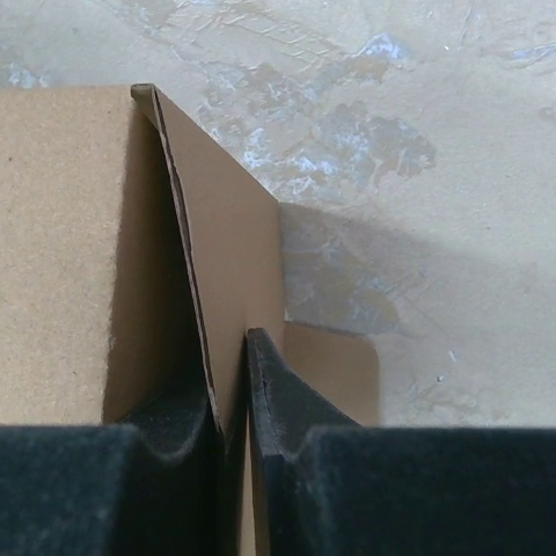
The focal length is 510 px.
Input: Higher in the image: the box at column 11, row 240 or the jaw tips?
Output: the box at column 11, row 240
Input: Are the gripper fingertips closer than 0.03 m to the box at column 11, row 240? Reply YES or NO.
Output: NO
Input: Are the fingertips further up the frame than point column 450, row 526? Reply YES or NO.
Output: YES
